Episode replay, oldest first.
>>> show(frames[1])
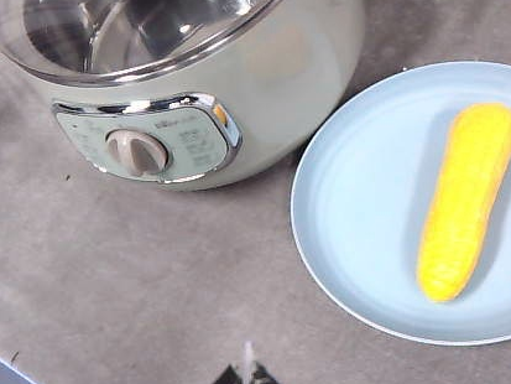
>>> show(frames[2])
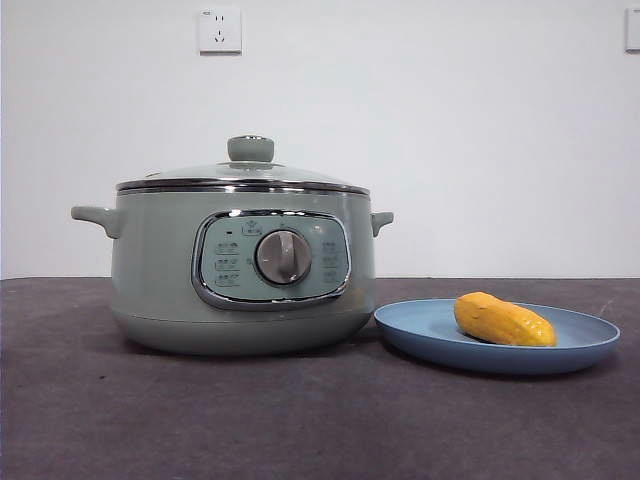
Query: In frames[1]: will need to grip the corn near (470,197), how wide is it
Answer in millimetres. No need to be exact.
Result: 34 millimetres
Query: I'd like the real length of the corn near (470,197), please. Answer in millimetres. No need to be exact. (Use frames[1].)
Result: 130 millimetres
